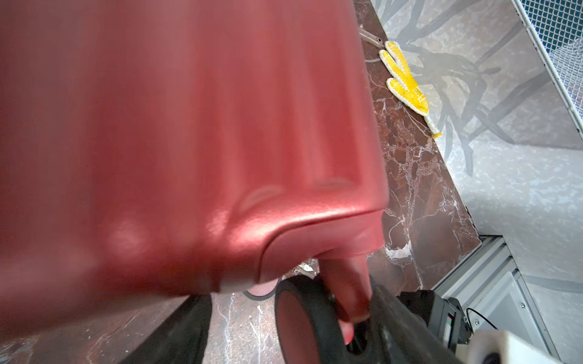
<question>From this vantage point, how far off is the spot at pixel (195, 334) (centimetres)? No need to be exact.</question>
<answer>approx. 8 centimetres</answer>
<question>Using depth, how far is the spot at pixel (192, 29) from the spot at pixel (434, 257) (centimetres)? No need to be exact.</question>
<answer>approx. 50 centimetres</answer>
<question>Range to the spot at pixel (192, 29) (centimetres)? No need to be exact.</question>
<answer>approx. 8 centimetres</answer>
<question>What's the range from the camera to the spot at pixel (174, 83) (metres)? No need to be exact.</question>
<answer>approx. 0.07 metres</answer>
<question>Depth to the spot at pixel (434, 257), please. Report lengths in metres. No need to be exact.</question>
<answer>approx. 0.40 metres</answer>
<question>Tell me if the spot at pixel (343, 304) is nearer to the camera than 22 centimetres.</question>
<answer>yes</answer>
